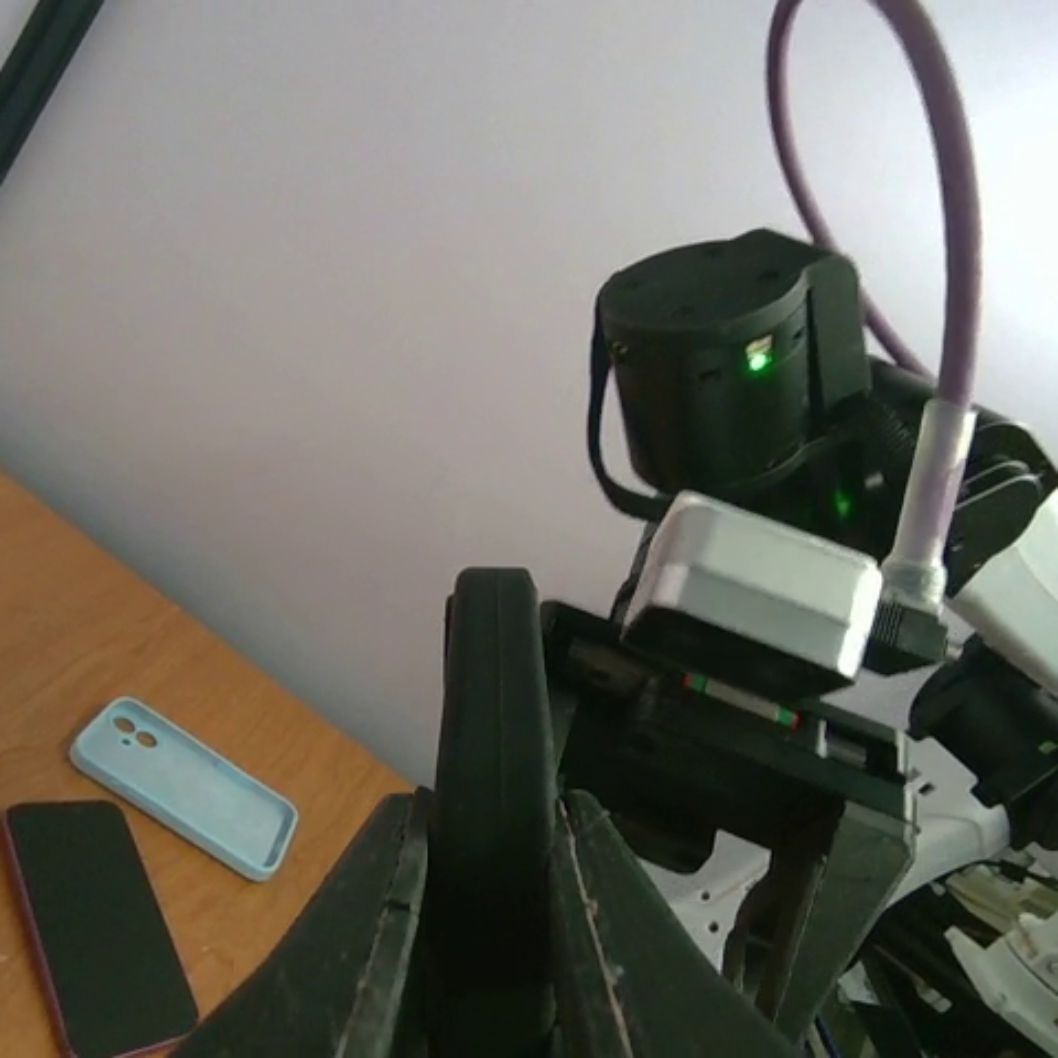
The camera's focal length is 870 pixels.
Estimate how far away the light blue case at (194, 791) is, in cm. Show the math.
Physical size ≈ 15.4 cm
Endpoints: (91, 723), (285, 852)
Size in pixels = √((285 - 91)² + (852 - 723)²) = 233 px
Depth = focal length · physical size / size in pixels = 870 · 15.4 / 233 = 57.5 cm
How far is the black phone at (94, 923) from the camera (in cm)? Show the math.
Physical size ≈ 6.6 cm
Endpoints: (33, 941), (156, 906)
Size in pixels = √((156 - 33)² + (941 - 906)²) = 128 px
Depth = focal length · physical size / size in pixels = 870 · 6.6 / 128 = 44.9 cm
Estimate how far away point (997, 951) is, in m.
1.258
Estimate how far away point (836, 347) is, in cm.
24.7
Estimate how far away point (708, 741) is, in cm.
20.7
